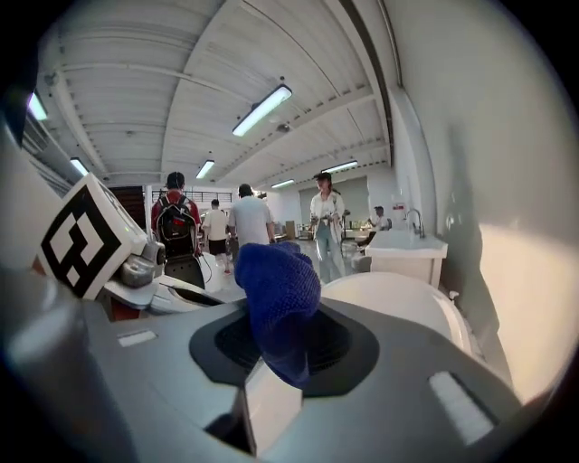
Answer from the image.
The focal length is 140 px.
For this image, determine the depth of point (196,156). It's 275.0 centimetres away.
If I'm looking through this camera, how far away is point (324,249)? About 185.6 centimetres.
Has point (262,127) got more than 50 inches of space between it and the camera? yep
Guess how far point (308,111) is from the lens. Looks like 189.0 centimetres.
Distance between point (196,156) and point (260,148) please Just about 162.5 centimetres.
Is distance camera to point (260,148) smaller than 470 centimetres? yep
